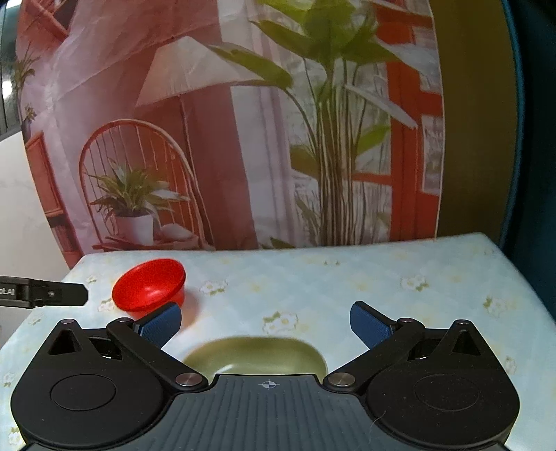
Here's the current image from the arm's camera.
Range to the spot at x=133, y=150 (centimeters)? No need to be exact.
Roughly 53 cm

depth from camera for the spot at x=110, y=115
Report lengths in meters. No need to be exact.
Roughly 0.49 m

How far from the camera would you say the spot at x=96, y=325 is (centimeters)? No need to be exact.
Roughly 35 cm

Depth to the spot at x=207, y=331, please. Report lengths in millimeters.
Roughly 327 mm

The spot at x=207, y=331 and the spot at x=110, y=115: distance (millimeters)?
Roughly 551 mm

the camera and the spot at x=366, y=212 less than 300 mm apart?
No

